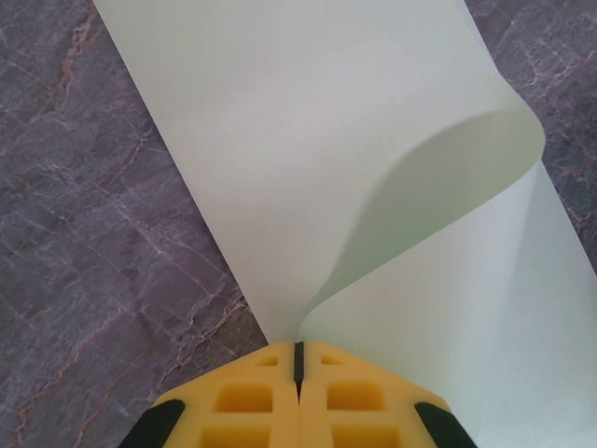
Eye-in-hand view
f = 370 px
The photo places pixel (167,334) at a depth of 0.097 meters.
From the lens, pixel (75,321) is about 0.095 meters away.
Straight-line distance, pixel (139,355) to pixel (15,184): 0.055 meters.
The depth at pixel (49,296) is 0.095 meters.
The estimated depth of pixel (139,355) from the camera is 0.097 meters.
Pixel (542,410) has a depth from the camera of 0.106 meters.
